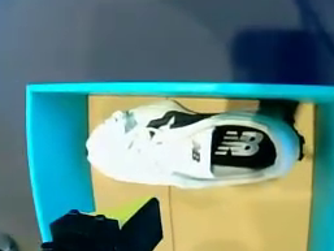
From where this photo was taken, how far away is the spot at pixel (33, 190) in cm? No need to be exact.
34 centimetres
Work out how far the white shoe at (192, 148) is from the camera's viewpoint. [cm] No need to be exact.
29 centimetres
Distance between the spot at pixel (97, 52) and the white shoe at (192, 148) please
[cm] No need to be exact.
26 centimetres
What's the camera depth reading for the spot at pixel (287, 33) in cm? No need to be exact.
34 centimetres
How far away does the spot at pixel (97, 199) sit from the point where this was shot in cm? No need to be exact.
47 centimetres
